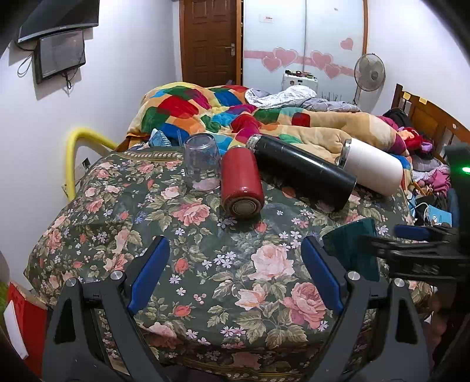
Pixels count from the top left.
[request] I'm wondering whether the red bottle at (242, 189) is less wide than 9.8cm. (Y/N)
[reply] Y.
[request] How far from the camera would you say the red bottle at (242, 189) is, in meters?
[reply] 0.24m.
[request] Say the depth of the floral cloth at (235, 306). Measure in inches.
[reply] 7in.
